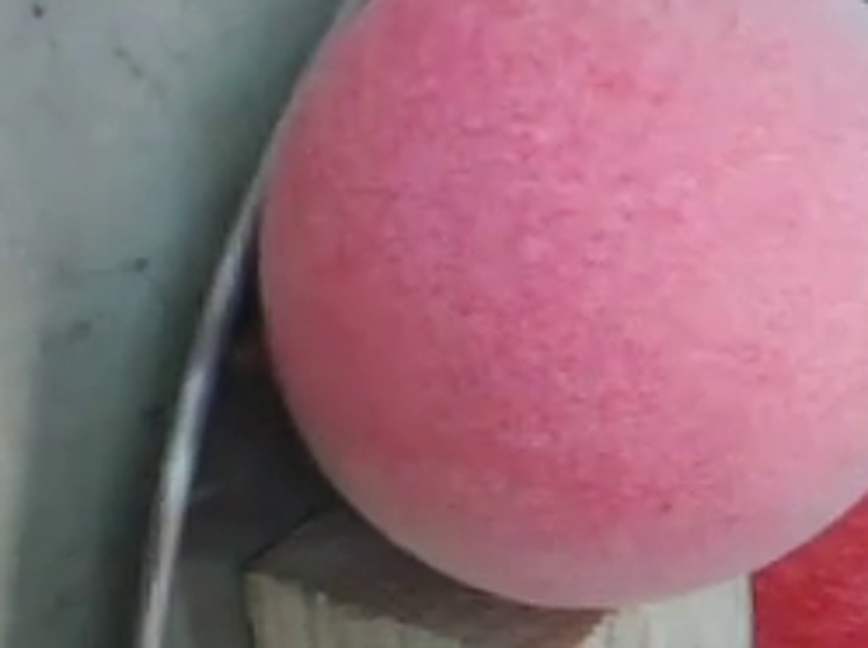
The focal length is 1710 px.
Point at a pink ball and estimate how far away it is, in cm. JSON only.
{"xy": [618, 217], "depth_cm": 15.9}
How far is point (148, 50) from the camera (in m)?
0.199
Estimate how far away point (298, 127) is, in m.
0.180
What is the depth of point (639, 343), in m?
0.162
